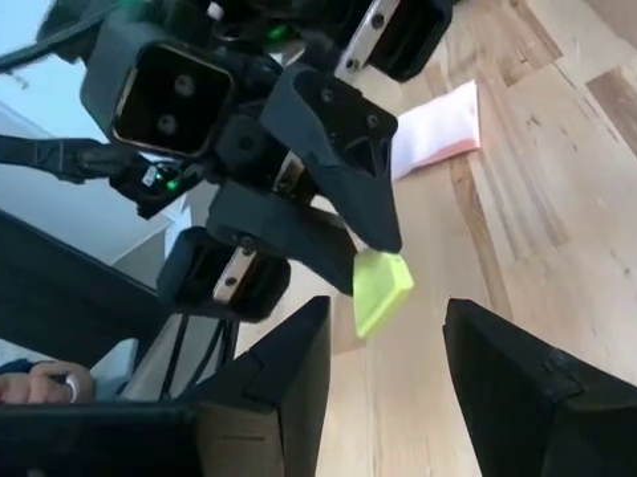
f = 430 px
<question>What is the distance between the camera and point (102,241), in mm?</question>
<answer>Roughly 2925 mm from the viewpoint.</answer>
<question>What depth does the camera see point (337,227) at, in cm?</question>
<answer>16.7 cm.</answer>
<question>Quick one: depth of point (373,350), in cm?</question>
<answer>Depth: 26.9 cm.</answer>
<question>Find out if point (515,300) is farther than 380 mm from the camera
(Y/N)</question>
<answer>N</answer>
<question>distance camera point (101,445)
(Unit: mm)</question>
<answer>36 mm, roughly.</answer>
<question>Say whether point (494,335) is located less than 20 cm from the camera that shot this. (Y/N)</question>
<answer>Y</answer>
